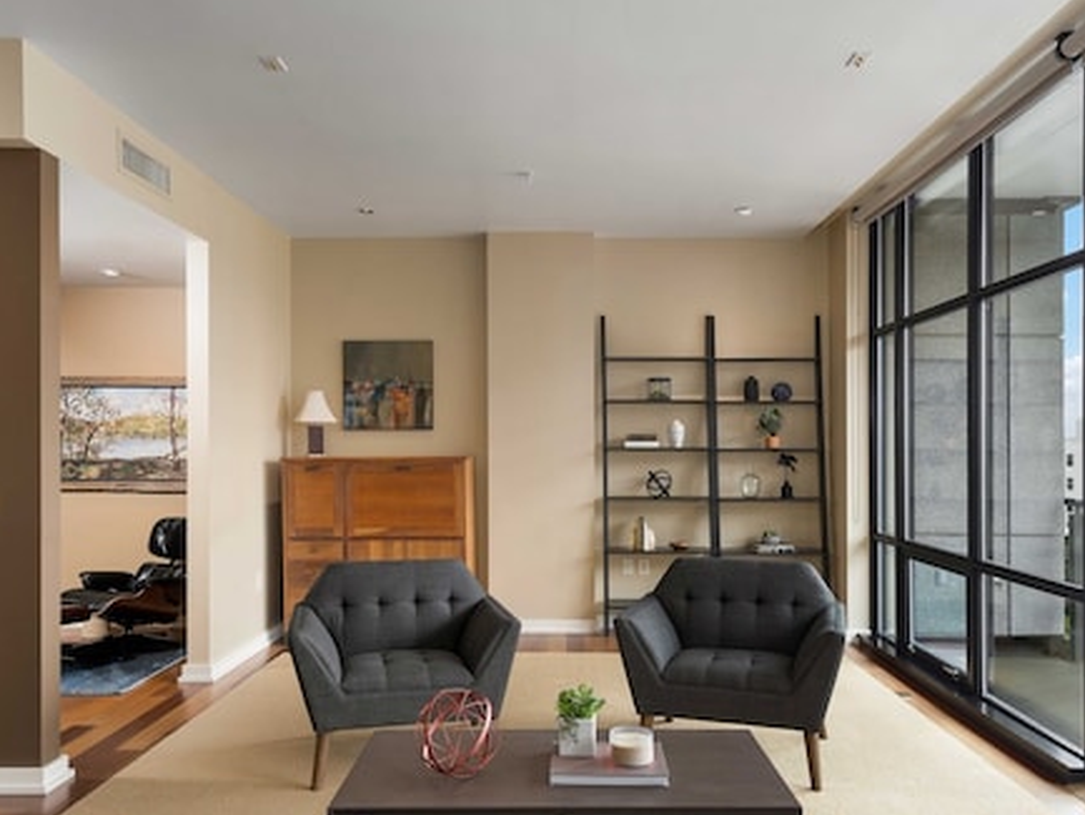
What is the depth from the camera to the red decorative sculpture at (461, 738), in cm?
281.4
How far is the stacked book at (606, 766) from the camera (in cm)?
266.4
